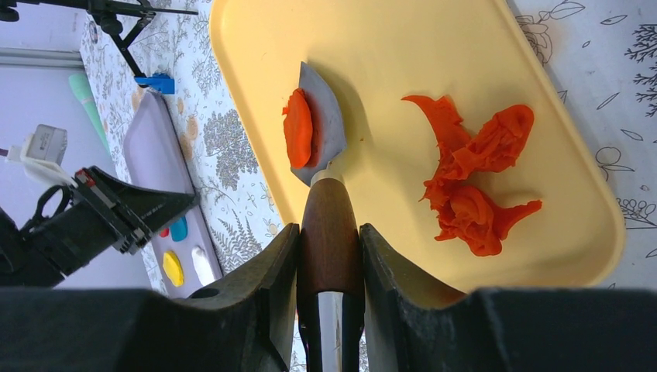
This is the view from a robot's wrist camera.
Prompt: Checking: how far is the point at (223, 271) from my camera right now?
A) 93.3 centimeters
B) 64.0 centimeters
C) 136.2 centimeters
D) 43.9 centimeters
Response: D) 43.9 centimeters

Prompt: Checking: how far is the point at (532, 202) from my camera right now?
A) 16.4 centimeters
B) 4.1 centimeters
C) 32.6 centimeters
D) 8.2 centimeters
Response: A) 16.4 centimeters

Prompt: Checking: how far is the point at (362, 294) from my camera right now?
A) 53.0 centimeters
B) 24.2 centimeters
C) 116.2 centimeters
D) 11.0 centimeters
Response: D) 11.0 centimeters

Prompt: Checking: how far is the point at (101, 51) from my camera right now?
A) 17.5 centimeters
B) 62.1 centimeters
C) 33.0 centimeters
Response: B) 62.1 centimeters

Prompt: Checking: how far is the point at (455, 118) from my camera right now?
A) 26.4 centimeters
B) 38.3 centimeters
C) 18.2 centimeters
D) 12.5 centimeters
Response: C) 18.2 centimeters

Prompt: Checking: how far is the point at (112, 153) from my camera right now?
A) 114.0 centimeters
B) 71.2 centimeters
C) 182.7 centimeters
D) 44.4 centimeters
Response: B) 71.2 centimeters

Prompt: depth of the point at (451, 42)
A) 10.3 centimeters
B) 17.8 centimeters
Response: B) 17.8 centimeters

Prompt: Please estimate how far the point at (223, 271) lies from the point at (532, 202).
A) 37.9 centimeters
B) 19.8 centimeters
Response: A) 37.9 centimeters

